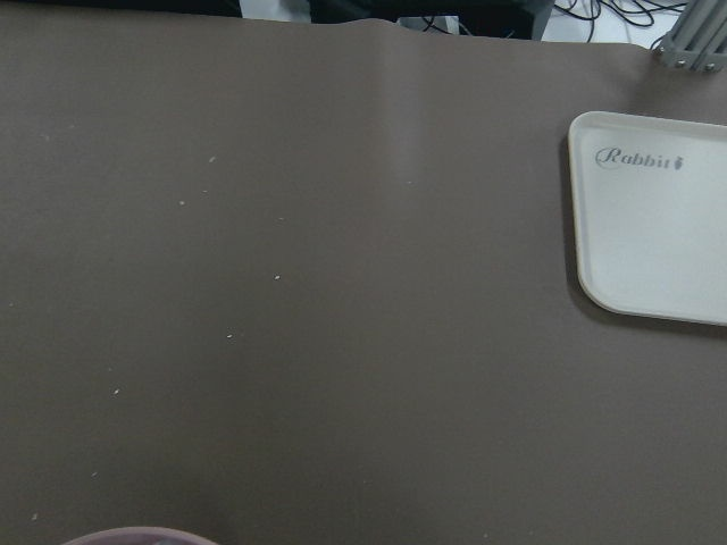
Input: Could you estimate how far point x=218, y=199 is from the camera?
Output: approximately 48.9 cm
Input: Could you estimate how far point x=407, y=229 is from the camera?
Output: approximately 48.0 cm
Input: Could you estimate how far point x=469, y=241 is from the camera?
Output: approximately 47.6 cm
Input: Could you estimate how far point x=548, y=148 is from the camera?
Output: approximately 52.6 cm
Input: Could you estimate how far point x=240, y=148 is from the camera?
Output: approximately 51.5 cm
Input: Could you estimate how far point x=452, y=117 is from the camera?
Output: approximately 54.1 cm
